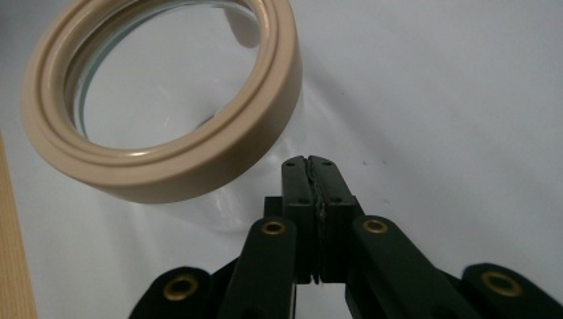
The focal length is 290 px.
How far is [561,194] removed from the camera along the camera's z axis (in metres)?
0.136

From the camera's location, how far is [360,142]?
0.523 feet

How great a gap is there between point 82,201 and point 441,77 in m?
0.223

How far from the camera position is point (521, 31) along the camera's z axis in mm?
170

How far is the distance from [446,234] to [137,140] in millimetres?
182

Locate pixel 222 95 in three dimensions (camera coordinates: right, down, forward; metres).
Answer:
(-0.037, -0.041, 0.184)

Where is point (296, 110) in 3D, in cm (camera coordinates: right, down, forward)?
(0.9, -2.9, 17.2)

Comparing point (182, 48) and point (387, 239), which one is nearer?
point (387, 239)

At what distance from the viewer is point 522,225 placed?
134mm

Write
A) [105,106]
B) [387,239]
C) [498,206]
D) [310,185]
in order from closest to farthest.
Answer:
[387,239] → [310,185] → [498,206] → [105,106]

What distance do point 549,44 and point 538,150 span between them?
0.069m

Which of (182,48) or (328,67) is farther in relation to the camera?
(182,48)

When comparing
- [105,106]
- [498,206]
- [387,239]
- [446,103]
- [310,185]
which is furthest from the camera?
[105,106]

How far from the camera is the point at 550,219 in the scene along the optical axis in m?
0.133

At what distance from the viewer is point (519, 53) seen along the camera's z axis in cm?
16.5

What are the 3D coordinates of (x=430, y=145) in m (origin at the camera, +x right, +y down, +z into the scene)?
(0.080, -0.007, 0.153)

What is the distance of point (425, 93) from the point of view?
16.5 centimetres

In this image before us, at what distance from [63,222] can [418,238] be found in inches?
7.71

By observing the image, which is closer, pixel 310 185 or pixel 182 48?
pixel 310 185

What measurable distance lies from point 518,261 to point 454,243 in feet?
0.087

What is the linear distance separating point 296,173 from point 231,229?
2.91 inches

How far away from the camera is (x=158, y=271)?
15.0cm

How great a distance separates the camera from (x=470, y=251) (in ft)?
0.437
